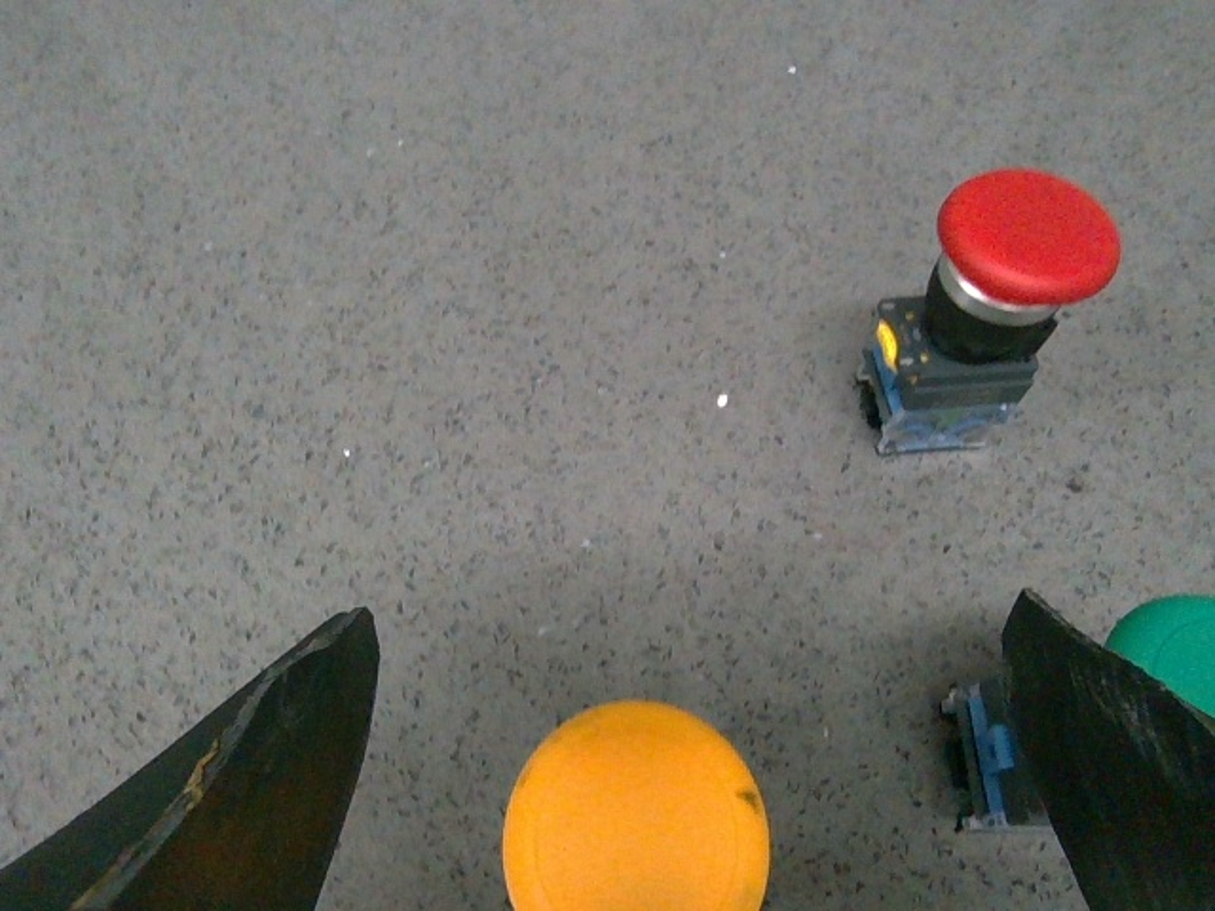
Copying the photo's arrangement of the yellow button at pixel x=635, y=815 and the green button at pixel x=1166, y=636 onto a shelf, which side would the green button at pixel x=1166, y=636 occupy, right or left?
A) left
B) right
B
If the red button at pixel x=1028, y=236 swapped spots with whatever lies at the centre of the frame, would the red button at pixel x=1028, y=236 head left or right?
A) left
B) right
A
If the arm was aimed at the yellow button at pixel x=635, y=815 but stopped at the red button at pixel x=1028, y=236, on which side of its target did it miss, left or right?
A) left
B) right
B
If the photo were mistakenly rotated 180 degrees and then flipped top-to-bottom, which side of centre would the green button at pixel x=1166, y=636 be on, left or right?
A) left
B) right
A
